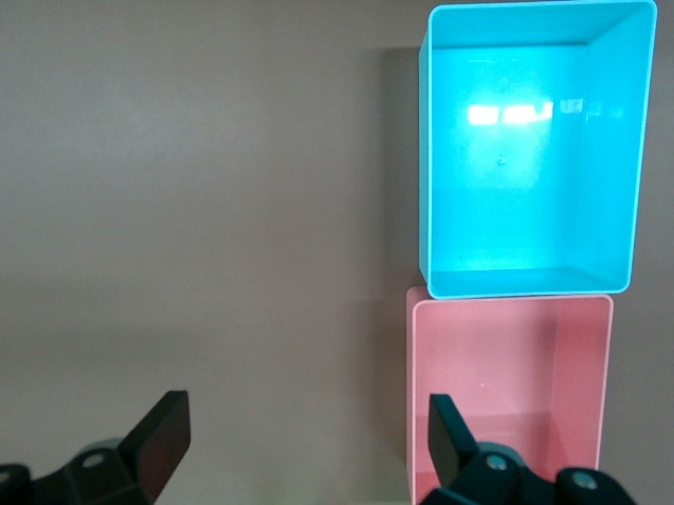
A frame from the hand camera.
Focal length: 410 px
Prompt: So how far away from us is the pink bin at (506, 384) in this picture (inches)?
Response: 23.6 inches

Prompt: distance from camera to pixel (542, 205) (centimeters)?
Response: 55.8 centimeters

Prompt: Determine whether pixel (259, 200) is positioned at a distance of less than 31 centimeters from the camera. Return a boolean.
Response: False

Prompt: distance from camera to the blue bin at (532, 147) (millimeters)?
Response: 545 millimeters

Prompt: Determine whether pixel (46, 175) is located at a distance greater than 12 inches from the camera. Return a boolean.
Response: True

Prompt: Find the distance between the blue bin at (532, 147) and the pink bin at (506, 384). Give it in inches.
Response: 13.4 inches

